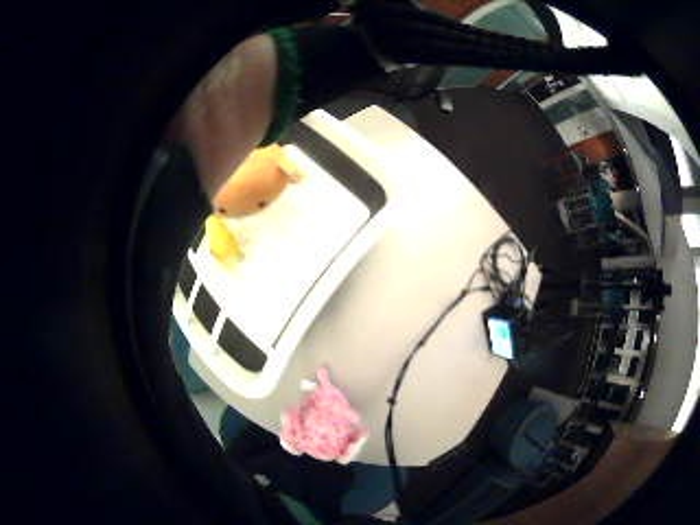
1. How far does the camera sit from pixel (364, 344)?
around 29.2 cm
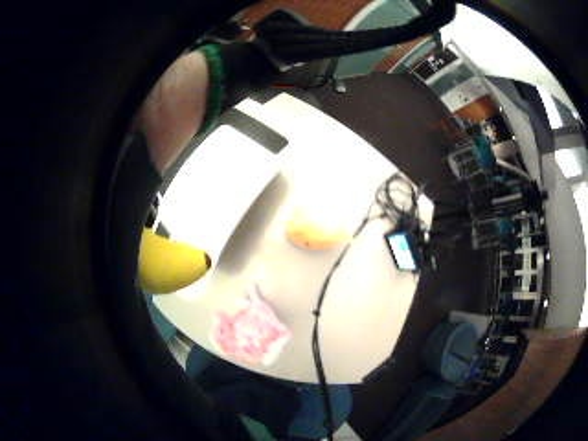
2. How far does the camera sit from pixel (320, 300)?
around 30.9 cm
